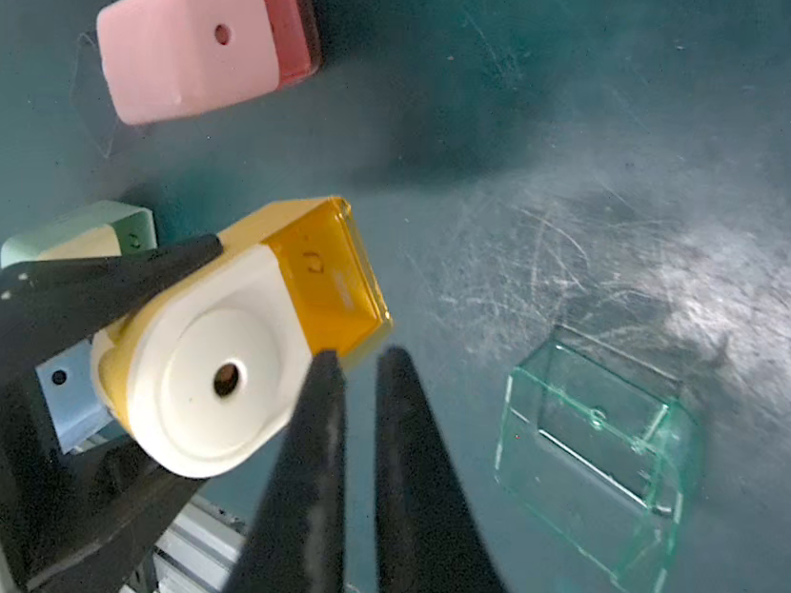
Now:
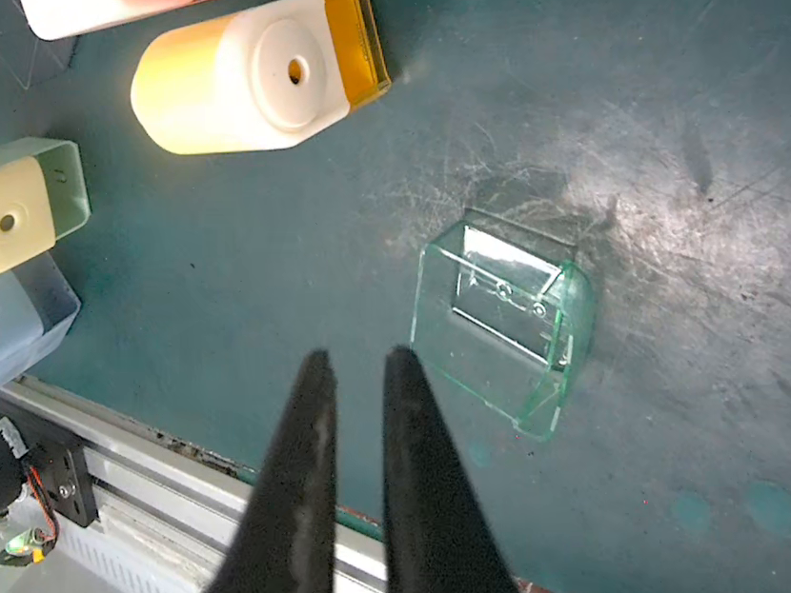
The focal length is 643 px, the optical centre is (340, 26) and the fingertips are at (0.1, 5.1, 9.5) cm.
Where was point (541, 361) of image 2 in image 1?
[640, 503]
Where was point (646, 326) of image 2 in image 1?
[763, 481]
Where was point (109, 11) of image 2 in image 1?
[191, 103]
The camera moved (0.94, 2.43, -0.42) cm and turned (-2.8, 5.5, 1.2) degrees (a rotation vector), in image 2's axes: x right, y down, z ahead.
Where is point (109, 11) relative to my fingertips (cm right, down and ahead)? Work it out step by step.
In image 1: (191, 103)
Lens distortion: small, but non-square pixels can throw off triangulation
Estimated depth ≈ 25.8 cm
Right of the camera = (x - centre x) * depth / focal length = (109 - 340) * 25.8 / 643 = -9.3 cm
Down from the camera = (y - centre y) * depth / focal length = (11 - 26) * 25.8 / 643 = -0.6 cm
Offset = (right, down, depth) - fingertips = (-9.3, -0.6, 25.8) - (0.1, 5.1, 9.5) = (-9.4, -5.7, 16.3) cm
If I closed now, would that point be between the fingertips? no
